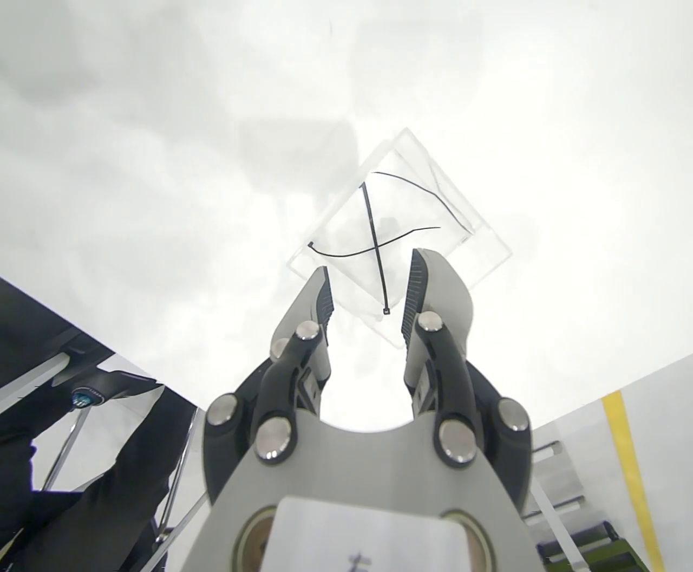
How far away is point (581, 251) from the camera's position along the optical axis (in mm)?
186

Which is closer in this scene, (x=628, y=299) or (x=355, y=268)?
(x=355, y=268)

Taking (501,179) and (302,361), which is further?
(501,179)

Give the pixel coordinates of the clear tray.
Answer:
(404, 157)

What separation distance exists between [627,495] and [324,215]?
2.882m

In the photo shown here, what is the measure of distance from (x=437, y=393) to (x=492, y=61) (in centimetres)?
17.4

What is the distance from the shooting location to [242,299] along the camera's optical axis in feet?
0.609

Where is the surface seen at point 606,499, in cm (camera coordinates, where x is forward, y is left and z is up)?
(166.8, -167.1, -162.0)

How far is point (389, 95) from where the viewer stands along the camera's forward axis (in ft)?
0.458

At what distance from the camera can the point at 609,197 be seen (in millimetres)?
171

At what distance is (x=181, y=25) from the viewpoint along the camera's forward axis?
0.122 metres

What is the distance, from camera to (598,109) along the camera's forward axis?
148mm

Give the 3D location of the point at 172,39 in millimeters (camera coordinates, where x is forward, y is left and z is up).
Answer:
(124, 100, 118)

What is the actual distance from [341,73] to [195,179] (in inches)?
4.28

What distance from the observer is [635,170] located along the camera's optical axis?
0.538 feet

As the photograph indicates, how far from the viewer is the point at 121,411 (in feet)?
3.724

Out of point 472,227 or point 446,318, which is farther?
point 472,227

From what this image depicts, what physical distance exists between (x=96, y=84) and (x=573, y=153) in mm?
283
